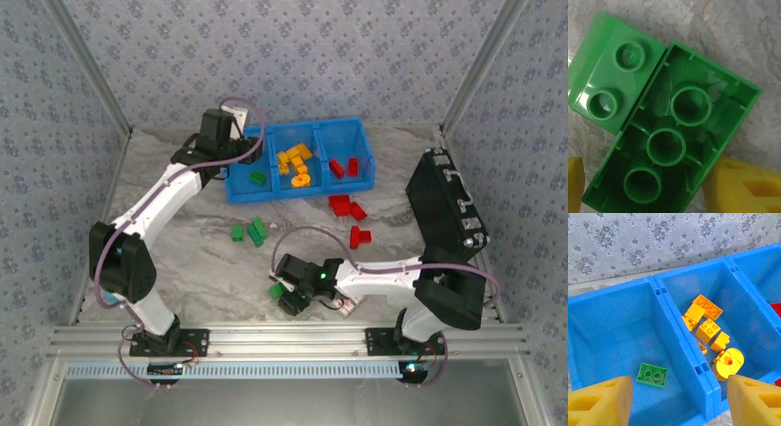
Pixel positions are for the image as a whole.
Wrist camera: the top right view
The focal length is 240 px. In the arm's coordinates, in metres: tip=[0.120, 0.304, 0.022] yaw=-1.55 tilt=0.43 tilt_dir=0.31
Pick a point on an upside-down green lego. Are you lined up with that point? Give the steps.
Upside-down green lego: pixel (671, 148)
Going straight down, the gripper lands at: (643, 166)
Error right in the picture ≈ 0.011 m
Error up in the picture ≈ 0.009 m
Picture right, in the arm's axes = (cos(yaw), sin(yaw)) = (cos(-1.55), sin(-1.55)) = (0.021, -1.000)
Picture up, in the arm's axes = (-sin(yaw), cos(yaw)) = (1.000, 0.021)
Move = error right × picture right + error up × picture up = 0.011 × (0.021, -1.000) + 0.009 × (1.000, 0.021) = (0.009, -0.011) m
Goal = tip + move = (0.120, 0.304) + (0.009, -0.011) = (0.129, 0.293) m
Distance to move = √(0.009² + (-0.011)²) = 0.014 m
Lined up (within 0.02 m)? 0.014 < 0.02, so yes
